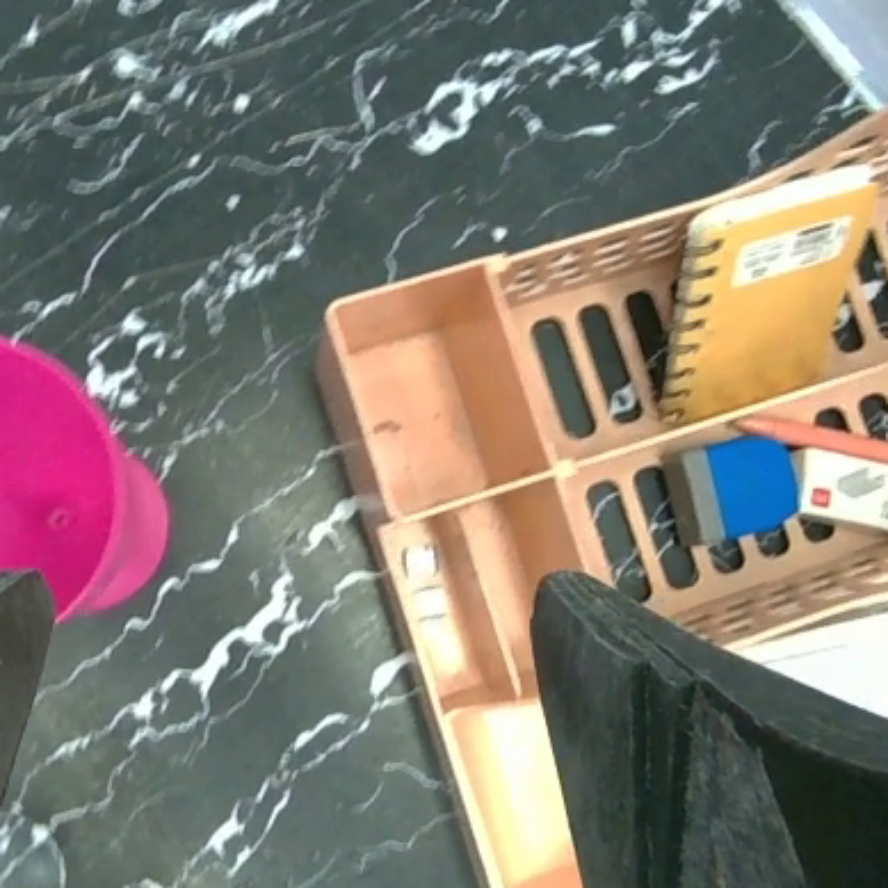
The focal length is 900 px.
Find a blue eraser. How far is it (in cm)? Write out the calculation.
Position in the image: (731, 489)
Edge pixels: (673, 503), (795, 474)
Apparent span = √((795 - 673)² + (503 - 474)²) = 125 px
Physical span ≈ 5.5 cm
Depth = focal length · physical span / apparent span = 900 · 5.5 / 125 = 39.6 cm
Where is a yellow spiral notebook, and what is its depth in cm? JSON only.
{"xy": [768, 254], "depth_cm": 35.3}
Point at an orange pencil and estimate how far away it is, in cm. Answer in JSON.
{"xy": [793, 432], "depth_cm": 40.4}
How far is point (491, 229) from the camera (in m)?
0.424
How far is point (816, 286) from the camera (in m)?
0.375
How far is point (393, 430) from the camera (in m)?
0.408
